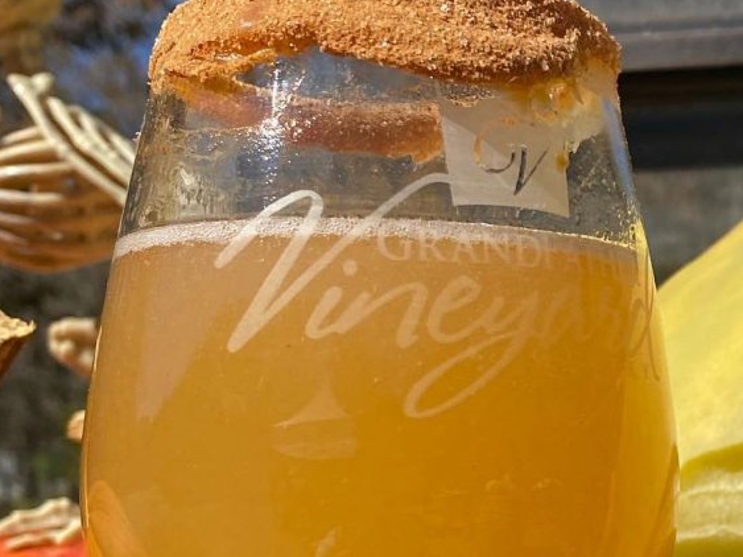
[INFO] the surface at <289, 351> to the surface at <525, 477> dist: 4 cm.
[INFO] the surface at <725, 416> to the orange wine seen at <379, 478> dist: 9 cm.
[INFO] the orange wine depth value: 29 cm.
